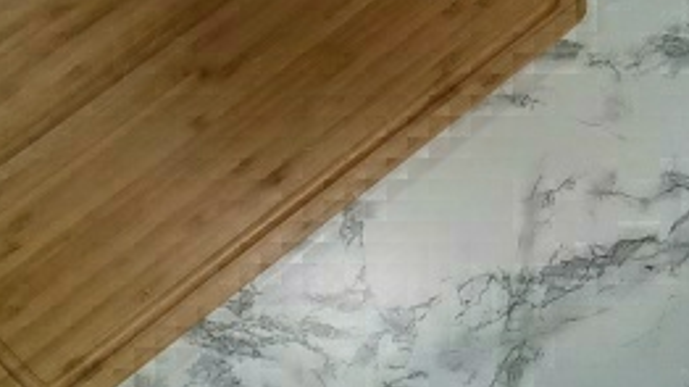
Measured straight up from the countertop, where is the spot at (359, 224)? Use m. Its height is 0.000 meters.
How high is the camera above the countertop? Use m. The camera is at 0.464 meters.
